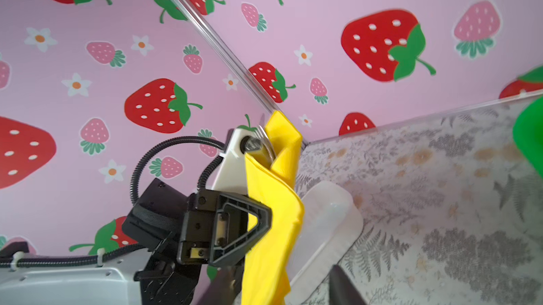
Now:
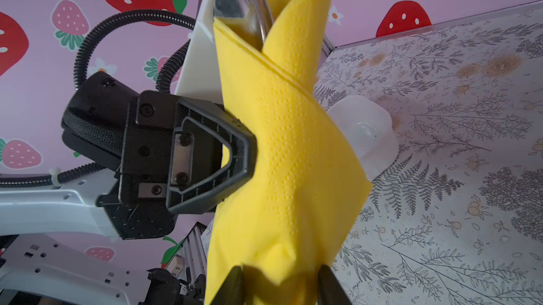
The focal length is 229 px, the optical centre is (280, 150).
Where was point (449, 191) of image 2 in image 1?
[402, 252]
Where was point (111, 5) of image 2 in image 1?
[130, 120]
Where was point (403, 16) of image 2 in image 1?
[355, 122]
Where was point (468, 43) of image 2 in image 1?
[400, 141]
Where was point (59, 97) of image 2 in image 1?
[69, 195]
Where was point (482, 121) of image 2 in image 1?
[416, 196]
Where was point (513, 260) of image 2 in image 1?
[450, 301]
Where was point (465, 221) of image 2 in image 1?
[416, 275]
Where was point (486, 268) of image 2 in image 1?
out of view
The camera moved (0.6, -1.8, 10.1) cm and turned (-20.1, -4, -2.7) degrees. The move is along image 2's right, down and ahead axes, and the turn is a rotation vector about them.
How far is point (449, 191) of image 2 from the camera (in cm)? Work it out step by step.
Same point in image 1: (402, 252)
Lens distortion: small, but non-square pixels can throw off triangulation
Depth ≈ 29.6 cm
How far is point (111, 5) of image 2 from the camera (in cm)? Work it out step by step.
Same point in image 1: (130, 120)
Lens distortion: small, but non-square pixels can throw off triangulation
Depth ≈ 54.5 cm
